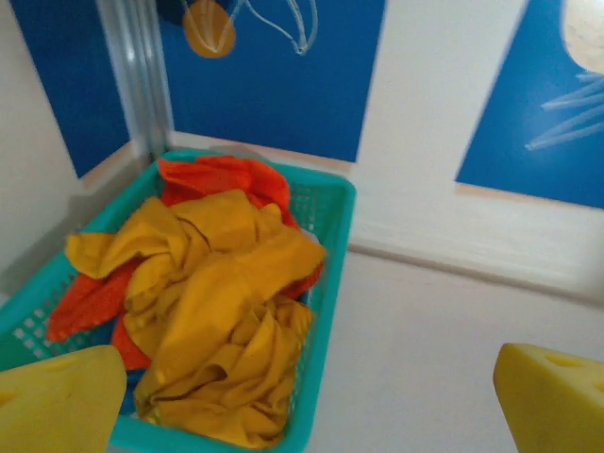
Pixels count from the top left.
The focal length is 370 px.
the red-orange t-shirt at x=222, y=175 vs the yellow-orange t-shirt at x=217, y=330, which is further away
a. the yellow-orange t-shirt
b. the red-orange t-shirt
b
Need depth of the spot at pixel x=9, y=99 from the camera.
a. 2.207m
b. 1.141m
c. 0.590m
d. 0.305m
d
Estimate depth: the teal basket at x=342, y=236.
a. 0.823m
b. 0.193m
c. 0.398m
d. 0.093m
c
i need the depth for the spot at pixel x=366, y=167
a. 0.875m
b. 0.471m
b
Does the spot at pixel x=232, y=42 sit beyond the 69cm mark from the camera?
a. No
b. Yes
a
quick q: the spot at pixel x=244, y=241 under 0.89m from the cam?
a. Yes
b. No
a
